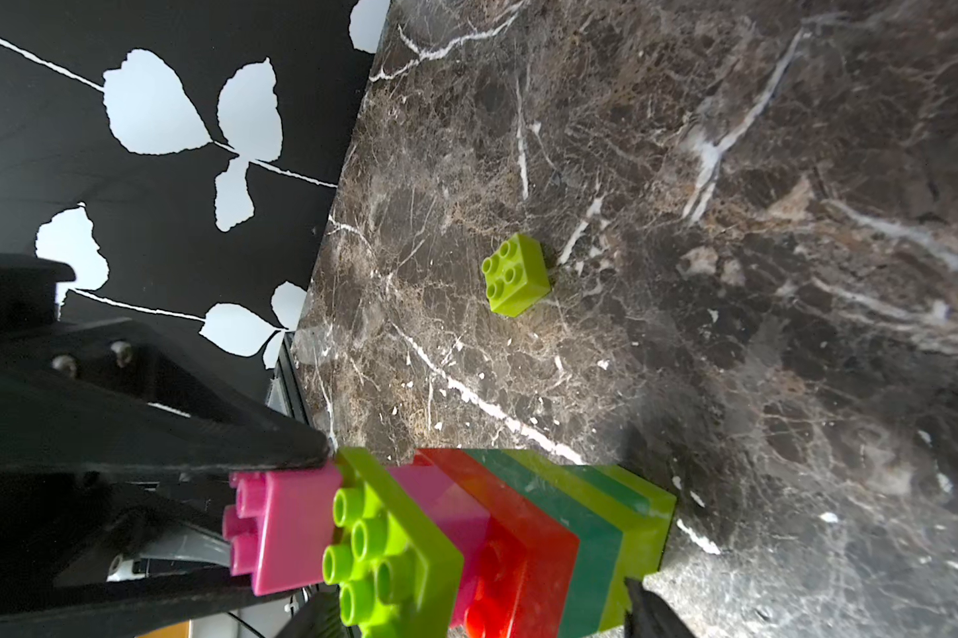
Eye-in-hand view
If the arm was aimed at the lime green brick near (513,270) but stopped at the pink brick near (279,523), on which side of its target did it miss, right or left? left
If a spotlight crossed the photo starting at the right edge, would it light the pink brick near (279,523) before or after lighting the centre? after
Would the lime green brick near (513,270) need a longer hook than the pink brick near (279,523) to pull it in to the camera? yes
